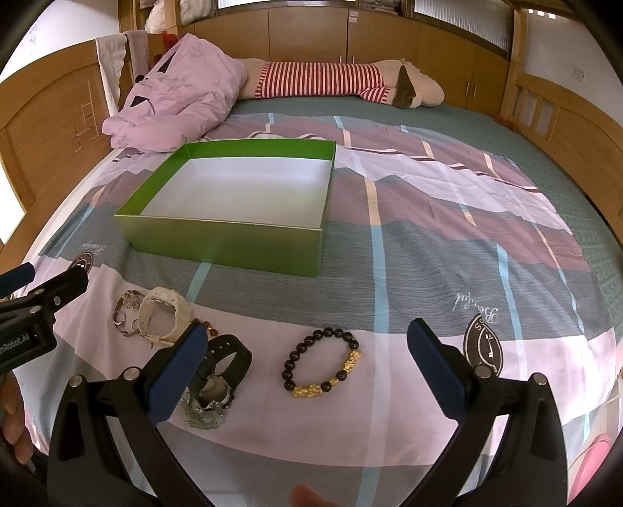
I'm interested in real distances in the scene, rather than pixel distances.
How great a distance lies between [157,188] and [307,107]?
0.622 metres

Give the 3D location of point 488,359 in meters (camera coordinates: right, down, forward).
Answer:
(0.177, 0.104, 0.169)

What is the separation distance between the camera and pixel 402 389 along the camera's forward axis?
7.03 inches

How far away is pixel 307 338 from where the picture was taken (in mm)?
213

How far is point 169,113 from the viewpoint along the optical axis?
1.685 ft

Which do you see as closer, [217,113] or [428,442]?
[428,442]

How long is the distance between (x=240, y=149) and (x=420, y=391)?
418 millimetres

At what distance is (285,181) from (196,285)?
0.718 ft

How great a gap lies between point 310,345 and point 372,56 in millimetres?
1298

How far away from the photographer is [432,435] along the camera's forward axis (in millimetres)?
145

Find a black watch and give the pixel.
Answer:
[224,363]

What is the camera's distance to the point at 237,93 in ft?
2.206

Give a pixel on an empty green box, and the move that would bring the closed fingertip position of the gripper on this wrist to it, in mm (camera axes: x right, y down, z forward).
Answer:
(234, 244), offset (-77, -46, 110)

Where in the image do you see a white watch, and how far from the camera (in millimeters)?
[166, 316], 227 millimeters

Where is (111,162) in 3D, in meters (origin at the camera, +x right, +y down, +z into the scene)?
(-0.631, -0.294, 0.531)

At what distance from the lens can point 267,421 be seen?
0.541ft

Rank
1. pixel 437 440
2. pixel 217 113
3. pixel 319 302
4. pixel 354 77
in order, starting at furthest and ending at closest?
pixel 354 77
pixel 217 113
pixel 319 302
pixel 437 440

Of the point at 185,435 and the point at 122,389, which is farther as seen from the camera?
the point at 185,435

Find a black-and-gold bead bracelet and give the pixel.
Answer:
(323, 369)

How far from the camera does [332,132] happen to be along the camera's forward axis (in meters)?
0.534

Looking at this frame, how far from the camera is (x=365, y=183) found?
366 millimetres
